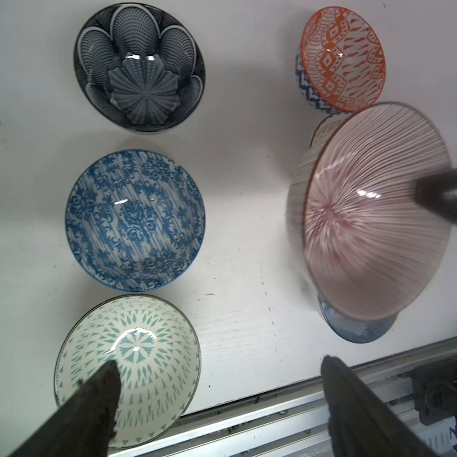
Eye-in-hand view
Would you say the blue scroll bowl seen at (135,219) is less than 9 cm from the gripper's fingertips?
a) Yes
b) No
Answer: b
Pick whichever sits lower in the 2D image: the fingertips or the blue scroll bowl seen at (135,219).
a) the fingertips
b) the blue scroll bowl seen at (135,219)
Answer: a
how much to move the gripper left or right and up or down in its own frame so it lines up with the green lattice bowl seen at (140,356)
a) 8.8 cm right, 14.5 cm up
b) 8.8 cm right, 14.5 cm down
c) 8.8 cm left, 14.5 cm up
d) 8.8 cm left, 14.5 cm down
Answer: d
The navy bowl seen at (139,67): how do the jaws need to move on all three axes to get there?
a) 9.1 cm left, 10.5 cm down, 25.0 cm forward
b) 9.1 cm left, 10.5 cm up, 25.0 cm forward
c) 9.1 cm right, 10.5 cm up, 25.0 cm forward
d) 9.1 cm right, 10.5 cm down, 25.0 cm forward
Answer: b
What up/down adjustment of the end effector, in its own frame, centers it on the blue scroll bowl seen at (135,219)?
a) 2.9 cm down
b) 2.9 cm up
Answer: a
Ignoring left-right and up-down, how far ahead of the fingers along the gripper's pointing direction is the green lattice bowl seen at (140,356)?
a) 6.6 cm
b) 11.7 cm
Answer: b
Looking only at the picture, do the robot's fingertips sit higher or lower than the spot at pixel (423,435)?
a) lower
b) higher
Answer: b
